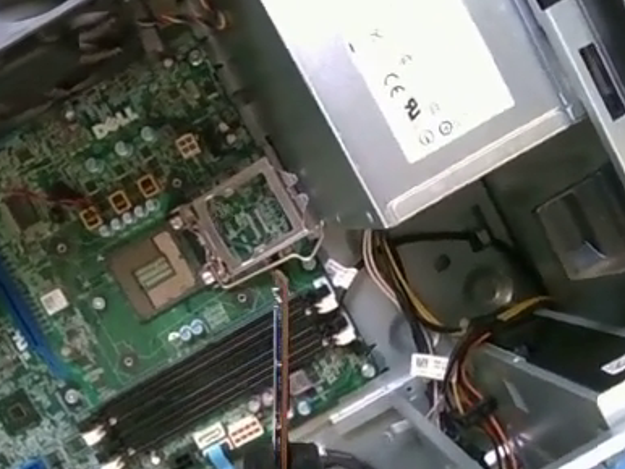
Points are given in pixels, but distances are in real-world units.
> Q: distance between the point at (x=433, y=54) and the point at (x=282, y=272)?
16.3 centimeters
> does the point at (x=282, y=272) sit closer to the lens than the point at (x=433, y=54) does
No
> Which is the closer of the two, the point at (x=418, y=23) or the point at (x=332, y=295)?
The point at (x=418, y=23)
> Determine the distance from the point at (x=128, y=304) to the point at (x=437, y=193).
19.8 centimeters
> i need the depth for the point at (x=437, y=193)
23.2 centimeters
